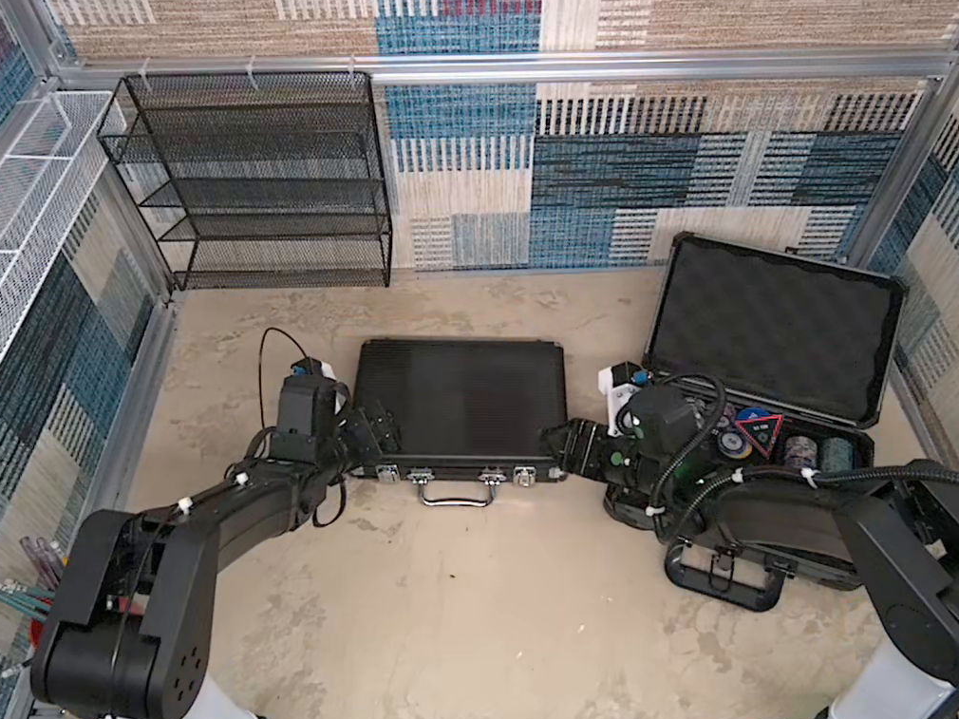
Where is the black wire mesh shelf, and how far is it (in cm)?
(244, 179), 111.8 cm
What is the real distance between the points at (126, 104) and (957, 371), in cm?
119.0
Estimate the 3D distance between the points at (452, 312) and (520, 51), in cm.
41.5
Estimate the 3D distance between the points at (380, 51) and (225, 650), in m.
0.776
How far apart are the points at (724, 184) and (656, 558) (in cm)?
60.3
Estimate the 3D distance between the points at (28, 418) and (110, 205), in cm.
35.7
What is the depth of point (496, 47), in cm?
95.8
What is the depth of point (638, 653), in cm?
83.9
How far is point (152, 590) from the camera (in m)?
0.514
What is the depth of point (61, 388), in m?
0.976
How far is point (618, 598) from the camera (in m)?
0.879
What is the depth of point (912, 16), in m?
0.929
